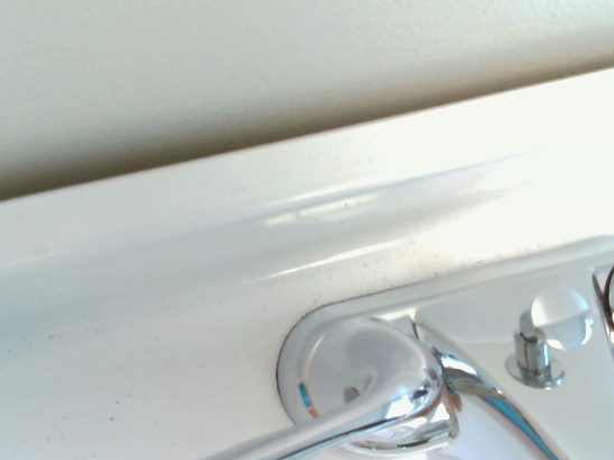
Query: How far away does the spot at (384, 113) sit from the point where this was shot, in centimetres? Tell me briefly.
Result: 24.9 centimeters, roughly.
Query: What depth does the camera see the spot at (472, 298) at, in centimetres? Answer in a sentence.
Result: It's roughly 22.7 centimeters from the lens.
Query: What's the 3D distance the spot at (456, 92) to the spot at (472, 298), in centimetres? Tell me briefly.
Result: Around 7.8 centimeters.
Query: i need the depth for the spot at (126, 429)
[centimetres] Answer in a sentence.
Result: It's about 20.8 centimeters away.
